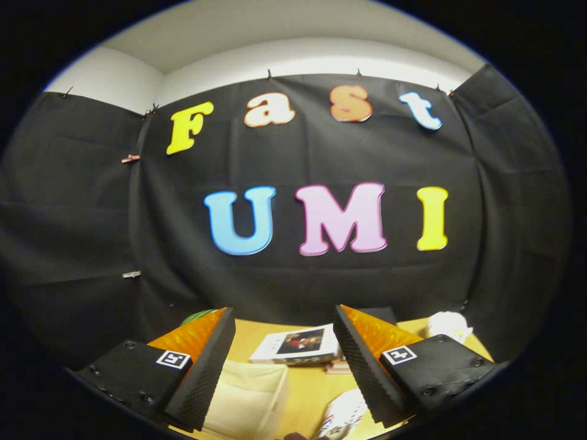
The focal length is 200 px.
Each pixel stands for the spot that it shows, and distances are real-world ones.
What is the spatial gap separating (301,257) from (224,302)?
45.6 centimetres

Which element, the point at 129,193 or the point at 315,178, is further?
the point at 129,193

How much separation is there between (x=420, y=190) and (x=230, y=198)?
86.0 cm

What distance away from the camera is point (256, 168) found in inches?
34.20

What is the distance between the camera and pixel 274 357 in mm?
427

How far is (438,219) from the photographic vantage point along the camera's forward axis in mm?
737

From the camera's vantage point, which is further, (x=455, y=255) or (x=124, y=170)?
(x=124, y=170)

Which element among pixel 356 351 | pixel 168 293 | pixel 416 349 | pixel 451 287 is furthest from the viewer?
pixel 168 293

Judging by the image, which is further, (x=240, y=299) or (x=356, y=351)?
(x=240, y=299)

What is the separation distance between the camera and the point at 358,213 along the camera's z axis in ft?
2.610

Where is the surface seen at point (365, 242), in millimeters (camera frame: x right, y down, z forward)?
(300, 103, 786)

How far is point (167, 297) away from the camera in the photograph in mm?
888

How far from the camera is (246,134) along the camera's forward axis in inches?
34.77

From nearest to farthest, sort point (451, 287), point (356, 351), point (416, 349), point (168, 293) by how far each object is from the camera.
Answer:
point (416, 349) < point (356, 351) < point (451, 287) < point (168, 293)

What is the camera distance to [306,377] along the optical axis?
38.6 centimetres

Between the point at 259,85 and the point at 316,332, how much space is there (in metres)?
1.354

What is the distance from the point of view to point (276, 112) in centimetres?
86.2

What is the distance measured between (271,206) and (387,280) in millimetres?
623

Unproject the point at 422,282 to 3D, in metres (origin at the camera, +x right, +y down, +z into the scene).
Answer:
(0.592, 0.318, 0.737)

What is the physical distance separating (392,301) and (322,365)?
48.3cm

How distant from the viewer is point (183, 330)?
0.305 ft

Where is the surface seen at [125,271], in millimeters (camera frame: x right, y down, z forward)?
(-960, 328, 808)

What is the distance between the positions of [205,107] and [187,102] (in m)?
0.211
